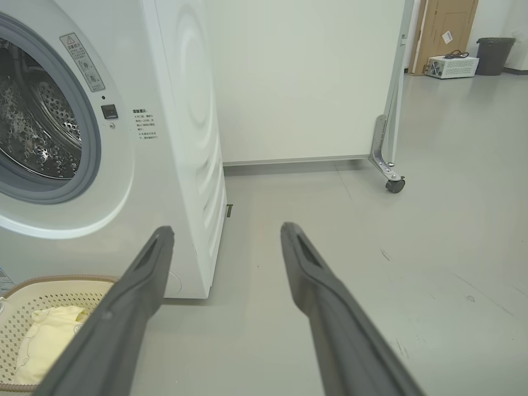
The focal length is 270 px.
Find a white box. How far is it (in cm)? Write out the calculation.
Pixel: (451, 66)
Opposite edges: (426, 67), (477, 67)
Size in pixels = 477 − 426 = 51 px
Actual size ≈ 43.8 cm
Distance from the camera = focal length × actual size / size in pixels = 270 × 43.8 / 51 = 231.9 cm
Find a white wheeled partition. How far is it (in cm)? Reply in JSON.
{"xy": [389, 131], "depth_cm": 103.2}
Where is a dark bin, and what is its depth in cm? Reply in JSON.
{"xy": [494, 55], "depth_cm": 225.4}
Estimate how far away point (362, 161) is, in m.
1.170
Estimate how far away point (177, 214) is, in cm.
49.8
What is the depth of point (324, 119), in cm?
101.4
